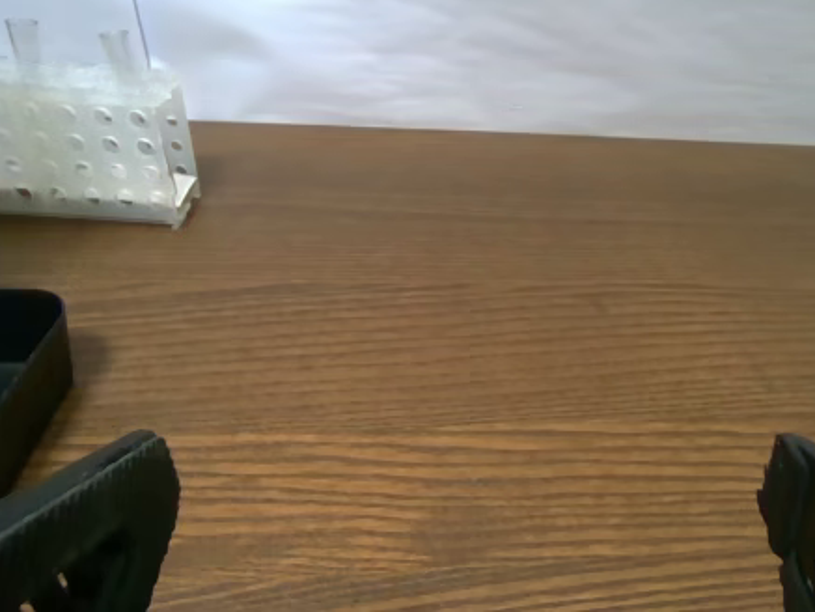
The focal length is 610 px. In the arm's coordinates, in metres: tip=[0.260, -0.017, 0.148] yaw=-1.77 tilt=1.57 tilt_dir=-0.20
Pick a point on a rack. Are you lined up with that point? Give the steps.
Rack: at (34, 153)
Going straight down, the gripper lands: below the picture
Gap right in the picture ≈ -0.297 m
Gap up in the picture ≈ 0.291 m
Picture right, in the arm's axes = (cos(yaw), sin(yaw)) = (cos(-1.77), sin(-1.77)) = (-0.198, -0.980)
Picture up, in the arm's axes = (-sin(yaw), cos(yaw)) = (0.980, -0.198)
Move = gap right · picture right + gap up · picture up = -0.297 · (-0.198, -0.980) + 0.291 · (0.980, -0.198) = (0.344, 0.233) m
Goal = tip + move = (0.260, -0.017) + (0.344, 0.233) = (0.604, 0.216) m
Distance to move = √(0.344² + 0.233²) = 0.415 m
Lined up (within 0.02 m)? 0.415 ≥ 0.02, so no
